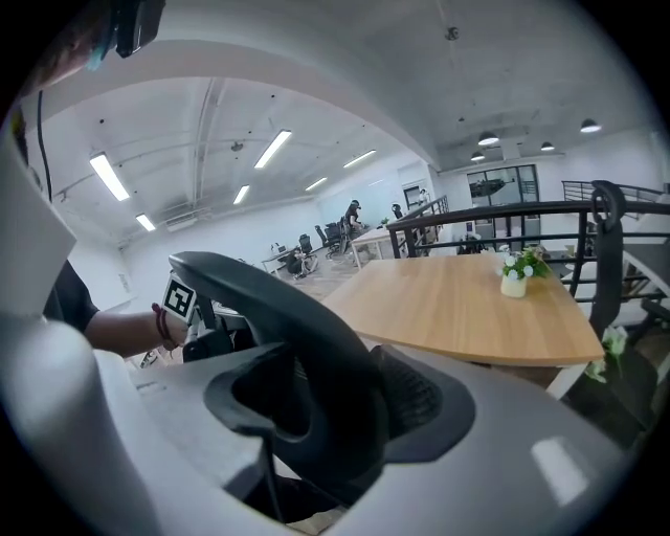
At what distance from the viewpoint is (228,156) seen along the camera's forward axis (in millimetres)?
2924

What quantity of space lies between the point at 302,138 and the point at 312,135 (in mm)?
291

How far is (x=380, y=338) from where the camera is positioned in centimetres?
52.9

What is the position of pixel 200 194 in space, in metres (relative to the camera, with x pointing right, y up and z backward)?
(-3.895, 2.064, -3.447)

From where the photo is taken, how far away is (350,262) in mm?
4343

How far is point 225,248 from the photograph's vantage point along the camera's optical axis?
16.256ft

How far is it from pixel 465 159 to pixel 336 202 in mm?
5714

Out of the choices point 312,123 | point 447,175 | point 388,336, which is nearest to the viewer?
point 388,336

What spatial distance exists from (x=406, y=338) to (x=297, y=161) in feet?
18.870

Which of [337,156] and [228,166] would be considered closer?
[228,166]

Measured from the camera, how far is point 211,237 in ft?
15.236

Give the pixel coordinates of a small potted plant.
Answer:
(521, 275)

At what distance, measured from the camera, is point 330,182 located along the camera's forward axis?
5765 mm

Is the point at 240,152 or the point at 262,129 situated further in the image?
the point at 240,152

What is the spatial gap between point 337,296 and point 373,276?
0.932 ft

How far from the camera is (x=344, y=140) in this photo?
4149 mm

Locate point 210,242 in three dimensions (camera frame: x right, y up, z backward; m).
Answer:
(-4.392, 0.836, -4.633)

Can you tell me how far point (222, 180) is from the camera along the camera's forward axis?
12.427 ft
